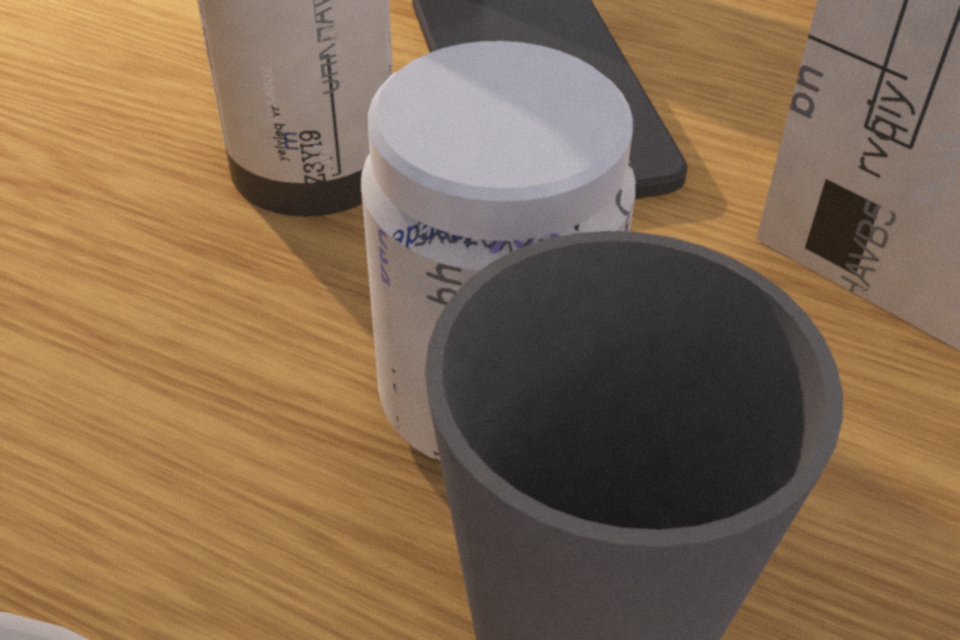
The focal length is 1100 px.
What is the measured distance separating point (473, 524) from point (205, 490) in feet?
0.430

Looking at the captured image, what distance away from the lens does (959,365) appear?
1.100ft

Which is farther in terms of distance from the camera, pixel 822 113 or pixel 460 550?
pixel 822 113

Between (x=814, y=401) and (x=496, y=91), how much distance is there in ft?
0.353

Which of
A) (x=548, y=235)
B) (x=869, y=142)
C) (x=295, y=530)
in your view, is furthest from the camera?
(x=869, y=142)

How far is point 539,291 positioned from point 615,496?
68 millimetres

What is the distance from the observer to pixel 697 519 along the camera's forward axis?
249mm

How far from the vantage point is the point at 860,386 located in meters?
0.329

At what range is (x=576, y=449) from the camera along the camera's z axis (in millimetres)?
254

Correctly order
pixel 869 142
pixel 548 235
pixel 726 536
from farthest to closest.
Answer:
pixel 869 142 > pixel 548 235 > pixel 726 536

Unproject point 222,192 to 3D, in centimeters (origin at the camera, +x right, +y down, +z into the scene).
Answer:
(-9.1, -4.5, 38.8)

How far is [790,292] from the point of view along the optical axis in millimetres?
356

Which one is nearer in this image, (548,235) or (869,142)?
(548,235)

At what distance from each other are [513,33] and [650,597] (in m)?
0.310

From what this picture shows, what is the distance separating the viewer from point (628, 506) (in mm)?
264

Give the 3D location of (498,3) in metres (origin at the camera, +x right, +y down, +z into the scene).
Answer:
(0.008, -0.133, 0.463)

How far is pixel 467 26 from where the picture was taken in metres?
0.450

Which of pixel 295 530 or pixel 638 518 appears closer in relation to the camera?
pixel 638 518

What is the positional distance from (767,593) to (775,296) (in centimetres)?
10.6

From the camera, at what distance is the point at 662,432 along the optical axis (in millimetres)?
245

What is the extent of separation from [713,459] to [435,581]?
8.4 centimetres

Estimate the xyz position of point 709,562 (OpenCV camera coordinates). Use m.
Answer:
(0.037, 0.039, 0.176)

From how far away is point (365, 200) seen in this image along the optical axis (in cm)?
26.0
